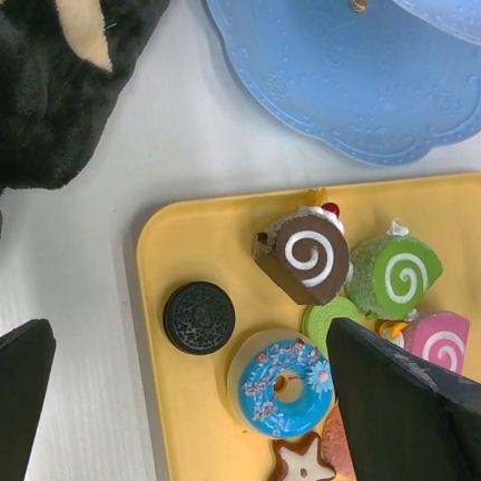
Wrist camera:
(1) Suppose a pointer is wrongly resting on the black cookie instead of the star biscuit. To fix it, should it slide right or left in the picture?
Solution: Right.
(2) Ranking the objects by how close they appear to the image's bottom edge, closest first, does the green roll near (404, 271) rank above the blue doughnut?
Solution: No.
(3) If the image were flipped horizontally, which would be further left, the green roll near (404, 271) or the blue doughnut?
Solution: The green roll.
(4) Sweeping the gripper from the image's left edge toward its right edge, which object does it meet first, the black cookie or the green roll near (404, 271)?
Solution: The black cookie.
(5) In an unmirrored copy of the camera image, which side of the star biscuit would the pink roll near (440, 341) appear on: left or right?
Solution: Right.
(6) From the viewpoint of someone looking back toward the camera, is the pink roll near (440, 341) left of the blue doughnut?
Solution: Yes.
